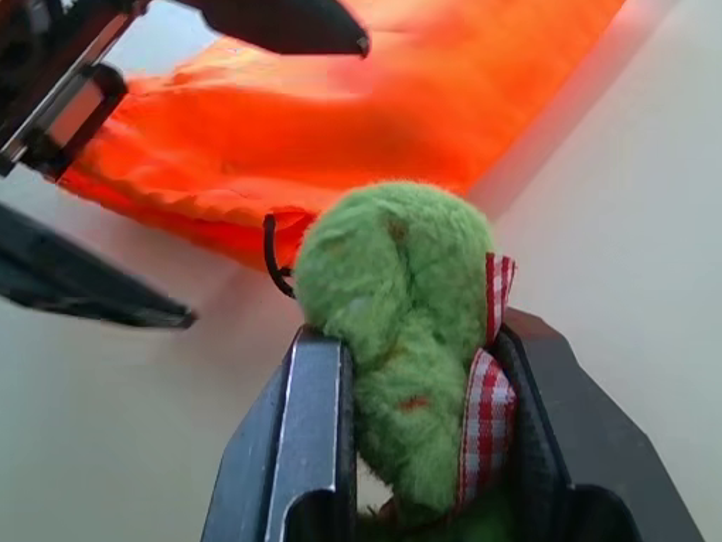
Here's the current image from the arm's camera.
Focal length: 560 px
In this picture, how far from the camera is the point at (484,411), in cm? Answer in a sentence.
Seen from the camera, the point at (484,411) lies at a depth of 6.8 centimeters.
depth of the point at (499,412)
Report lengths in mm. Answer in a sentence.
From the lens, the point at (499,412) is about 68 millimeters away.
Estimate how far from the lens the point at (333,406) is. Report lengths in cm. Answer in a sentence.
The estimated depth of the point at (333,406) from the camera is 6.4 centimeters.
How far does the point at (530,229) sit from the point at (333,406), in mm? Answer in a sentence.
The distance of the point at (333,406) from the point at (530,229) is about 119 millimeters.
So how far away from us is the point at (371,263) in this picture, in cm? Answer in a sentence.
The camera is separated from the point at (371,263) by 7.7 centimeters.
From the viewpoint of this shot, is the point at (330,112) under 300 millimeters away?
yes
